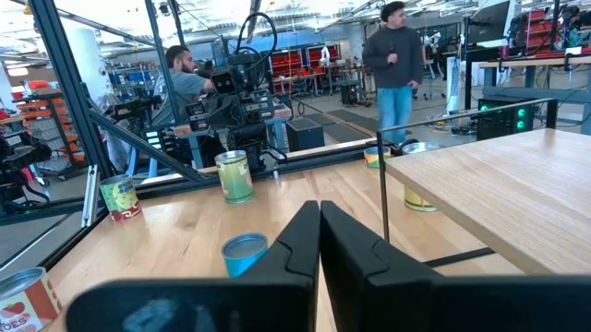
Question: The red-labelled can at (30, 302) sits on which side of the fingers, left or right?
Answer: left

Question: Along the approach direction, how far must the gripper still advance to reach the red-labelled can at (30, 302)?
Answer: approximately 17.7 centimeters

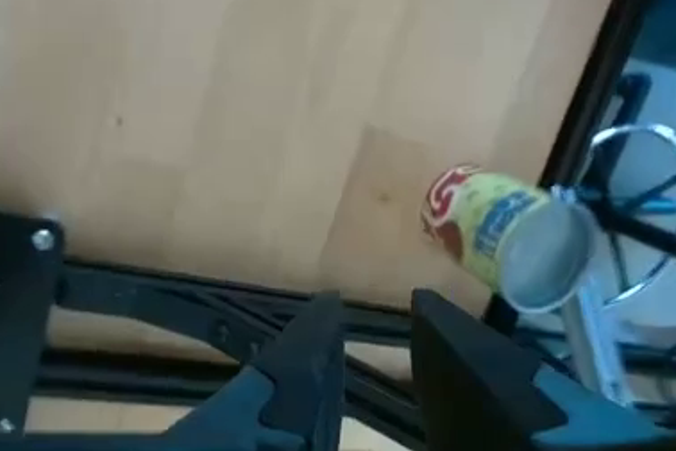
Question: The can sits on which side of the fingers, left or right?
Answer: right

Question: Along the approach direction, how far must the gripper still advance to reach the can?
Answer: approximately 17.9 centimeters

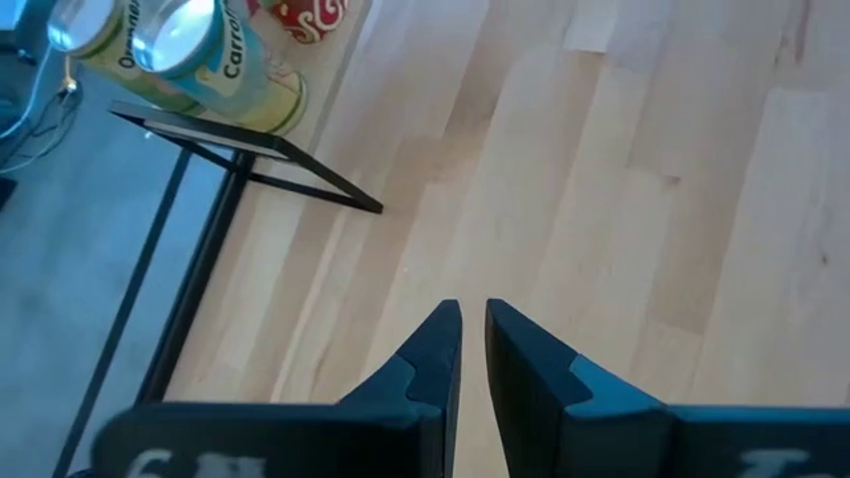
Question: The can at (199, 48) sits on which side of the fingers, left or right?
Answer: left

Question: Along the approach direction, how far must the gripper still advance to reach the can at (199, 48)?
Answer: approximately 19.3 centimeters

